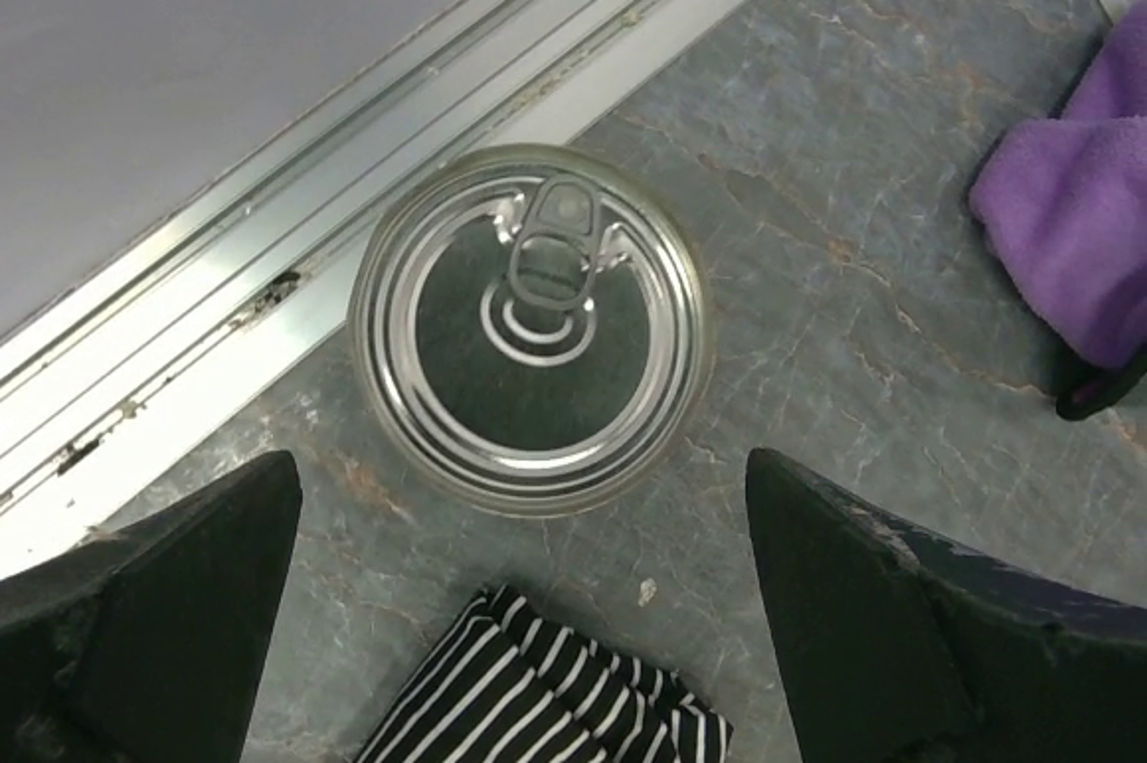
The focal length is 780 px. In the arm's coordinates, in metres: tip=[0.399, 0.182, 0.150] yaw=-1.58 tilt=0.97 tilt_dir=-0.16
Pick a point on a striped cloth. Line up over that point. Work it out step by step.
Striped cloth: at (538, 734)
Where the gripper would land: (495, 460)
Offset right in the image ~ 0.026 m
Offset up in the image ~ -0.091 m
Image right, in the arm's axes = (cos(yaw), sin(yaw)) = (cos(-1.58), sin(-1.58)) = (-0.009, -1.000)
Image up, in the arm's axes = (-sin(yaw), cos(yaw)) = (1.000, -0.009)
Move = offset right * image right + offset up * image up = 0.026 * (-0.009, -1.000) + (-0.091) * (1.000, -0.009) = (-0.091, -0.025) m
Target = tip + move = (0.399, 0.182) + (-0.091, -0.025) = (0.308, 0.157) m
Distance to move = sqrt((-0.091)**2 + (-0.025)**2) = 0.094 m
Lined up before moving (within 0.02 m)? 0.094 >= 0.02, so no
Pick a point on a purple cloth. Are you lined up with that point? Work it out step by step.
Purple cloth: at (1060, 198)
Where the gripper would land: (495, 460)
Offset right in the image ~ 0.232 m
Offset up in the image ~ 0.093 m
Image right, in the arm's axes = (cos(yaw), sin(yaw)) = (cos(-1.58), sin(-1.58)) = (-0.009, -1.000)
Image up, in the arm's axes = (-sin(yaw), cos(yaw)) = (1.000, -0.009)
Move = offset right * image right + offset up * image up = 0.232 * (-0.009, -1.000) + 0.093 * (1.000, -0.009) = (0.091, -0.233) m
Target = tip + move = (0.399, 0.182) + (0.091, -0.233) = (0.490, -0.051) m
Distance to move = sqrt(0.091**2 + (-0.233)**2) = 0.250 m
Lined up (within 0.02 m)? 0.250 >= 0.02, so no
